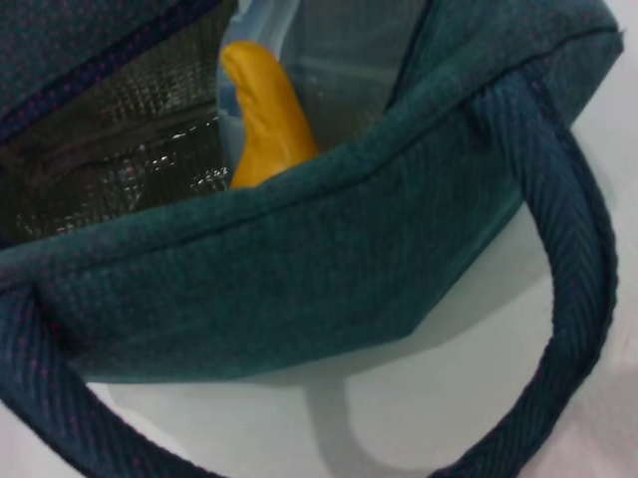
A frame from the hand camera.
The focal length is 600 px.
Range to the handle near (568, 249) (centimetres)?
Its depth is about 12.5 cm.
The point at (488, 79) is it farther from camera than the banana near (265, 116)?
No.
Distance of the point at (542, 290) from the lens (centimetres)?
Roughly 26.7 cm.
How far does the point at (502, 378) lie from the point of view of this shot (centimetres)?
Roughly 25.2 cm from the viewpoint.
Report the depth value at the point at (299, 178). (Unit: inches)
I'd say 4.7 in.
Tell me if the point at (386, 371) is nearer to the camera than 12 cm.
No.
